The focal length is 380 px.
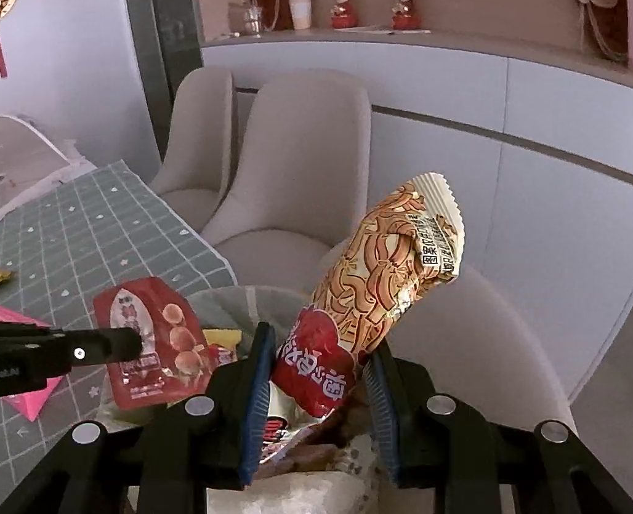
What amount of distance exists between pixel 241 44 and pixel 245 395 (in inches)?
55.11

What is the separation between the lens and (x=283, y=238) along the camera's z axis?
3.540 feet

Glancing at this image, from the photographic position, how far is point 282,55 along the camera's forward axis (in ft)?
3.602

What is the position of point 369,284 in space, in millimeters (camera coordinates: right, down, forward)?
(15, 8, 104)

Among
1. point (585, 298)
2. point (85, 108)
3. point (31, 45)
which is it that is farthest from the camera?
point (85, 108)

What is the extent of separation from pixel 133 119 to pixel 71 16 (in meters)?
0.799

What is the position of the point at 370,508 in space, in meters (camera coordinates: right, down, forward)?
(0.041, 0.197, 0.248)

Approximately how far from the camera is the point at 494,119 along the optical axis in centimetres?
74.2

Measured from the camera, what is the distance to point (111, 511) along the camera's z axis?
0.054 meters

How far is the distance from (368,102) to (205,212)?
64.9 centimetres

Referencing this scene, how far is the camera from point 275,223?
42.96 inches

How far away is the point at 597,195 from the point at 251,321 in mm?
743

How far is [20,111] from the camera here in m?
1.532

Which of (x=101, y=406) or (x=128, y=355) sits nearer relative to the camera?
(x=128, y=355)

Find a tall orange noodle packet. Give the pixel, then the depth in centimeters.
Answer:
(378, 281), 10.4 centimeters

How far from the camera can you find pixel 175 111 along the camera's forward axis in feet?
4.261

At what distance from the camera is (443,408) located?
0.253 ft

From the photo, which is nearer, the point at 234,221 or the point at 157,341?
the point at 157,341
